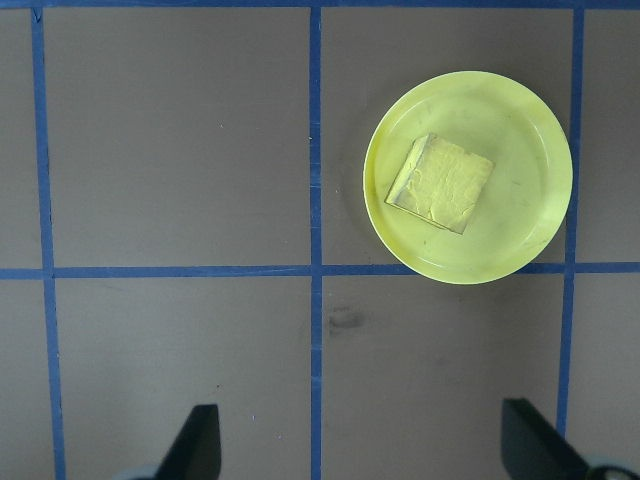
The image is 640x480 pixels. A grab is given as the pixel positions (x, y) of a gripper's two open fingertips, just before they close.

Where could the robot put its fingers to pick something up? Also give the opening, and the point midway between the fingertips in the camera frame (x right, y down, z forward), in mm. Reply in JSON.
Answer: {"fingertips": [[415, 228], [449, 139]], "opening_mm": 81, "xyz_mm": [93, -47, 396]}

